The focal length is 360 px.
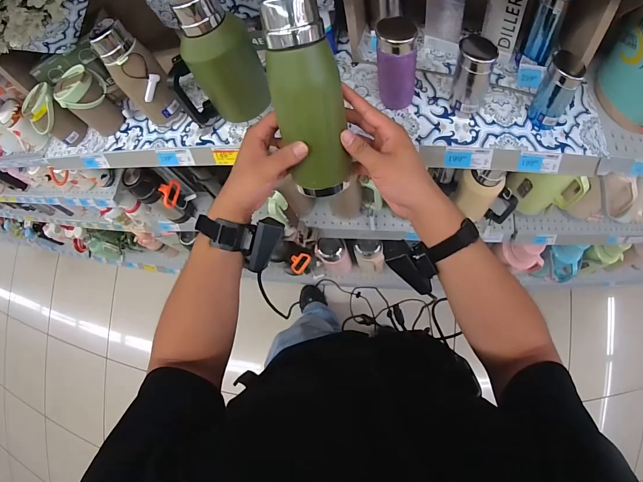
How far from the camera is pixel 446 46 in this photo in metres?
0.53

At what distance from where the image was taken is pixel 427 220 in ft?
1.29

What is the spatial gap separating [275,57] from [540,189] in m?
0.85

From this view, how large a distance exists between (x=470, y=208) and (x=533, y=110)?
399 millimetres

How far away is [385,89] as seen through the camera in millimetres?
508

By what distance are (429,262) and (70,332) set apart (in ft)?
6.78

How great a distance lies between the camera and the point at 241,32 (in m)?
0.43

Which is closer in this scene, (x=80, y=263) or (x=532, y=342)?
(x=532, y=342)

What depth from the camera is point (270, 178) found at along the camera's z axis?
1.292 feet

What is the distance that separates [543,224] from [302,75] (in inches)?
34.76

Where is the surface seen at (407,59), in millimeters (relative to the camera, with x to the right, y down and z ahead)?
(115, -240, 428)

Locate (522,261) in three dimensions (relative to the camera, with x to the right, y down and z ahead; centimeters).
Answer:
(67.3, 8.2, 108.0)

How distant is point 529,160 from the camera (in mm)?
507

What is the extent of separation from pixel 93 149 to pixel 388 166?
61.4cm

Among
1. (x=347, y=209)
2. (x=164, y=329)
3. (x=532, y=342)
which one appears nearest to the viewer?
(x=532, y=342)

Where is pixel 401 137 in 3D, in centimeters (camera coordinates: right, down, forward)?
(9.1, -11.7, 39.0)

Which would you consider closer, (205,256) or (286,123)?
(286,123)

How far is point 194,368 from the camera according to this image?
0.40m

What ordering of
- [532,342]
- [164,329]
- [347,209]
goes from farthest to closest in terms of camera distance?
[347,209] → [164,329] → [532,342]

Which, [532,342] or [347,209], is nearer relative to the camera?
[532,342]

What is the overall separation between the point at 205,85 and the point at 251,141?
0.15 metres

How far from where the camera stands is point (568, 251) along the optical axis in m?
1.02

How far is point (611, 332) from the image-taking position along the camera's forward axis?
282.8 cm
